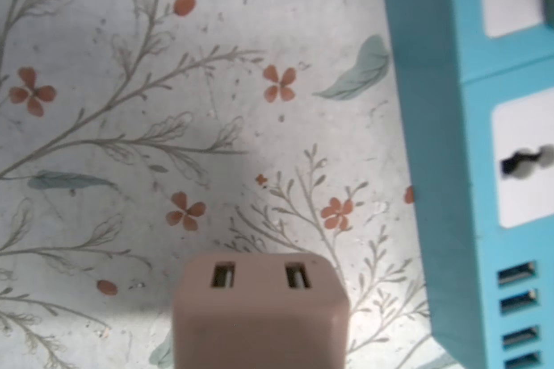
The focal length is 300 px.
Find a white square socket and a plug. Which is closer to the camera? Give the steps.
White square socket: at (552, 126), depth ≈ 8.4 cm
Plug: at (260, 308), depth ≈ 6.3 cm
Compare the depths: 6.3 < 8.4
Closer: plug
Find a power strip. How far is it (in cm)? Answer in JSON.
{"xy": [516, 97], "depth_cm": 8.2}
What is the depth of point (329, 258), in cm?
12.1
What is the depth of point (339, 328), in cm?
6.3
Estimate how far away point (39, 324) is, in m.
0.12
